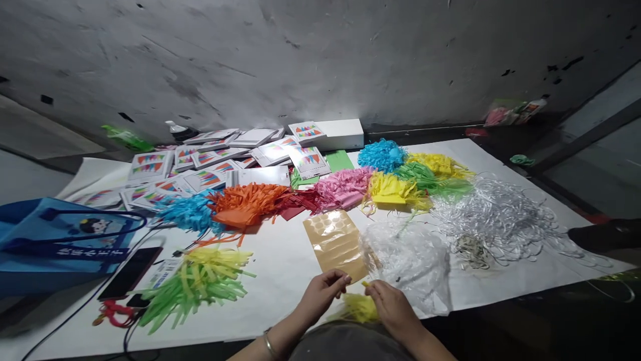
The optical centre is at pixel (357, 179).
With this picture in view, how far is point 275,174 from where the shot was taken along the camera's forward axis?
76.0 cm

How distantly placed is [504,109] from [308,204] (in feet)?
4.298

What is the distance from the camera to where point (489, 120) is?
1.042 m

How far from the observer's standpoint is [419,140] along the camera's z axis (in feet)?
3.226

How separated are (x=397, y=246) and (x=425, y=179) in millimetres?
374

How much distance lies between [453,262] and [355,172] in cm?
54.7

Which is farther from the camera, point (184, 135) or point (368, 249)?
point (184, 135)

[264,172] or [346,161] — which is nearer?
[264,172]

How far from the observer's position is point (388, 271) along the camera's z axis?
18.64 inches

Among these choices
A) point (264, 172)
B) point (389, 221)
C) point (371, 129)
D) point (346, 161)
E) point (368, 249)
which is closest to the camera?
point (368, 249)

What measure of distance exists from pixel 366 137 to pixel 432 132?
46.1cm

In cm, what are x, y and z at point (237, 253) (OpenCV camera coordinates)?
(-39.9, 32.6, 52.8)

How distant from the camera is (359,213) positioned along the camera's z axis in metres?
0.624

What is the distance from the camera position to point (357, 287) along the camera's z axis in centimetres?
43.0

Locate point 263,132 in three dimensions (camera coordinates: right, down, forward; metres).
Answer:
(-0.569, -0.377, 0.962)

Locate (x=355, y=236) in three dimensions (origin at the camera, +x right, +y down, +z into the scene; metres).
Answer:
(-0.007, 0.267, 0.559)

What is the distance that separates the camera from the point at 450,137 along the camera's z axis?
39.72 inches

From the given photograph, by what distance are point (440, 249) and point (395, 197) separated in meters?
0.255

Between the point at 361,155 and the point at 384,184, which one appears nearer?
the point at 384,184

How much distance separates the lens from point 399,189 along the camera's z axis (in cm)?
63.3

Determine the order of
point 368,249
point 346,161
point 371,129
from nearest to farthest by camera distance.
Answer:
1. point 368,249
2. point 346,161
3. point 371,129

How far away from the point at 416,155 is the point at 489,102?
68.6 cm

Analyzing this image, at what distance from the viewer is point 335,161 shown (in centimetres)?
88.1
